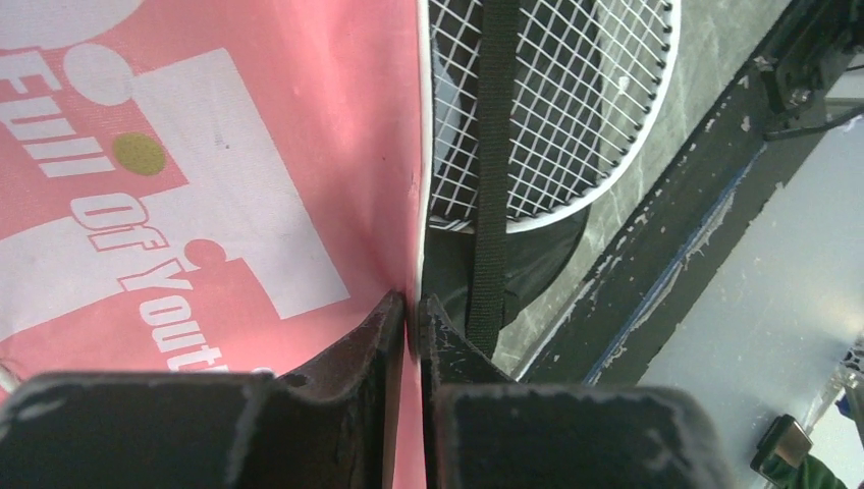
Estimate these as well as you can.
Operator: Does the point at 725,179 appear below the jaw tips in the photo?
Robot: No
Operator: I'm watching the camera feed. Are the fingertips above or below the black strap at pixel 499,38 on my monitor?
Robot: Below
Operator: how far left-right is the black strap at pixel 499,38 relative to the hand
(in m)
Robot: Right: 0.035 m
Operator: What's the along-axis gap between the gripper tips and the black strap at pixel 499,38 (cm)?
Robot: About 10.9 cm
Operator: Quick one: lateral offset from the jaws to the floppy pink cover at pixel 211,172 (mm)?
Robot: Left: 73 mm
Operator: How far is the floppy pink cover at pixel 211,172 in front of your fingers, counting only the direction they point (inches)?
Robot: About 1.5 in
